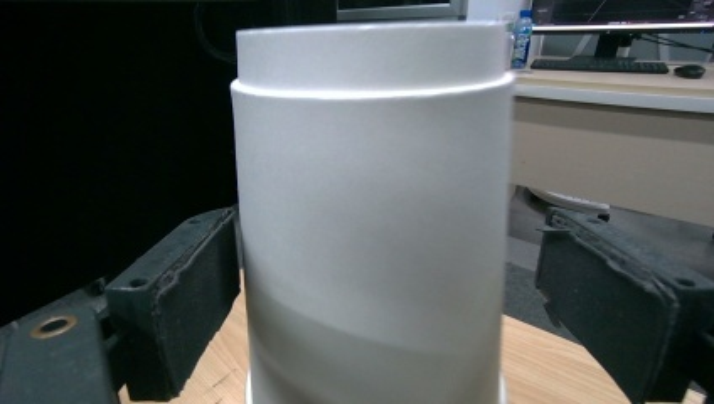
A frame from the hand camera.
In this image, the depth of pixel (660, 64) is roughly 1.3 m.
How much farther pixel (548, 71) is than pixel (704, 154) from the camera: 0.3 m.
Taking depth into account, pixel (521, 209) and pixel (622, 39) are 0.9 m apart.
Of pixel (677, 128) and pixel (521, 209), nearest the camera position is pixel (677, 128).
The camera depth at pixel (666, 83) is 1.1 m.
